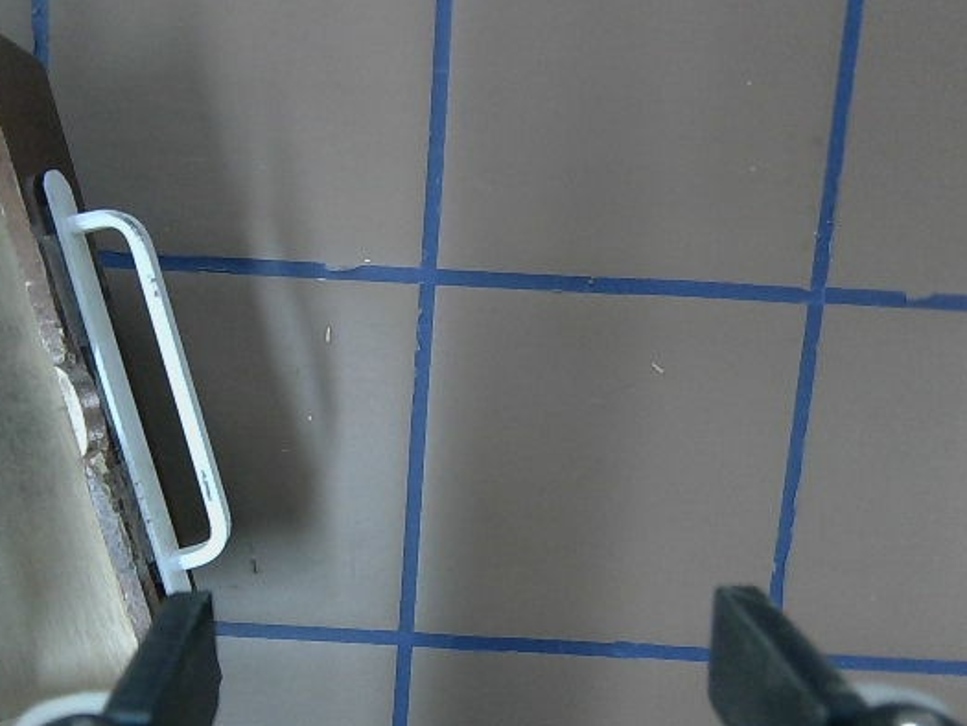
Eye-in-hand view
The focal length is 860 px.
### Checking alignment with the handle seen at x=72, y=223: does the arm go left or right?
Should be left.

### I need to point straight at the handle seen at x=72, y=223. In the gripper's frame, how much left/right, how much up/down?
Shift 6.1in left and 2.8in up.

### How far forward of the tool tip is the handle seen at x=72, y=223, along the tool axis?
8.8in or so.

